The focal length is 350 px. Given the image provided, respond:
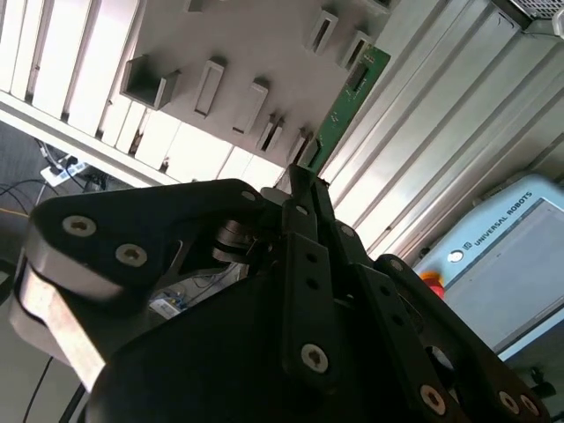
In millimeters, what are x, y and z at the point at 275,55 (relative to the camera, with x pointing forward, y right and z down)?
(339, -5, -149)

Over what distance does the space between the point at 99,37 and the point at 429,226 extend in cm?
42.8

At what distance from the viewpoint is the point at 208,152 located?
402 millimetres

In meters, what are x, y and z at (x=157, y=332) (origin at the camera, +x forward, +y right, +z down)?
(0.065, -0.023, 0.023)

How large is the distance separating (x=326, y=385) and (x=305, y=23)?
333mm

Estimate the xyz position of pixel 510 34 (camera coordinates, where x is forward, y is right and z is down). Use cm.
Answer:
(32.6, 21.7, -16.5)

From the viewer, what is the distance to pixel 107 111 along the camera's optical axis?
0.39 meters

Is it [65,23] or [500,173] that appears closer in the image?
[65,23]

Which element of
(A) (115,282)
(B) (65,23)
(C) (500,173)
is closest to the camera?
(A) (115,282)

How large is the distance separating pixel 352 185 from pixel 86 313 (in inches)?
14.61

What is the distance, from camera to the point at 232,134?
1.252 feet

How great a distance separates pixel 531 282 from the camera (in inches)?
17.30

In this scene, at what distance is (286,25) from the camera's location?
0.33 meters

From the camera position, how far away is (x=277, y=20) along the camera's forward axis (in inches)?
12.73

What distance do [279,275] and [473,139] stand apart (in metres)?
0.37

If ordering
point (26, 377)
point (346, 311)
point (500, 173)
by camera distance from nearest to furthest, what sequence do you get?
1. point (346, 311)
2. point (500, 173)
3. point (26, 377)

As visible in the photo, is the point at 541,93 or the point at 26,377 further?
the point at 26,377

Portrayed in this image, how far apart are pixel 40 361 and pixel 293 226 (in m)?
1.83

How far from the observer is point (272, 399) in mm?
62

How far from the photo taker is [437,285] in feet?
1.35

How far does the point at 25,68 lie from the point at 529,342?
71.8 centimetres

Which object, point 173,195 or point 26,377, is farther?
point 26,377

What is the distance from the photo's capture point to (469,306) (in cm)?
46.2
